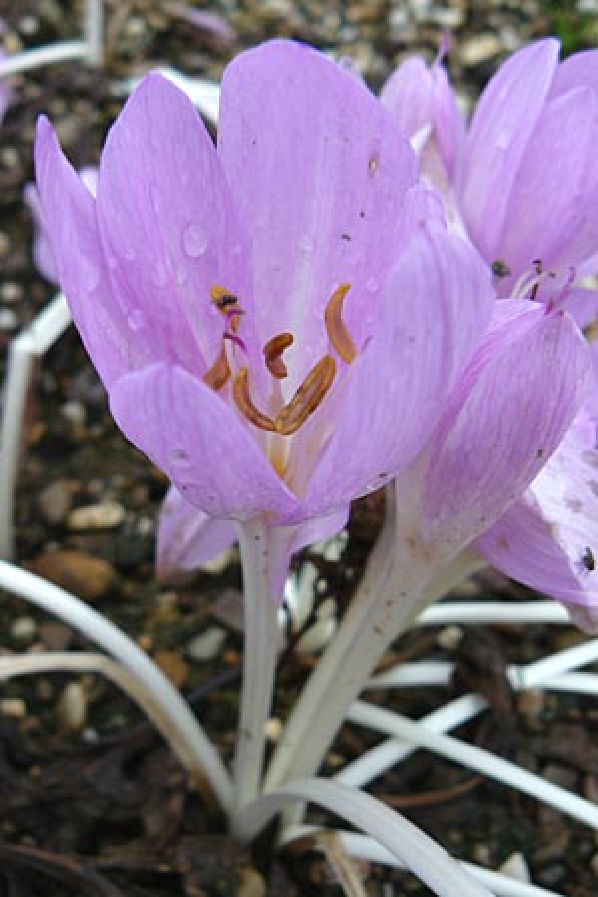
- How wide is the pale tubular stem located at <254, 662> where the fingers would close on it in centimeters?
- 0.4 cm
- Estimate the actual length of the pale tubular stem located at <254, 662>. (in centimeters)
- 4.5 cm
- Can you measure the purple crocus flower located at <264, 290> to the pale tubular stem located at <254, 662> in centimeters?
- 6.2 cm
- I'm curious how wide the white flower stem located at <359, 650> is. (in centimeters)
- 0.7 cm
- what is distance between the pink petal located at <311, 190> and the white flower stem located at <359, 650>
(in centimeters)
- 7.5 cm
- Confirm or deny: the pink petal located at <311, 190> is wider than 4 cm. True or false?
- false
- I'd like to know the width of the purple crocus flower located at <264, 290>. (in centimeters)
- 6.1 cm
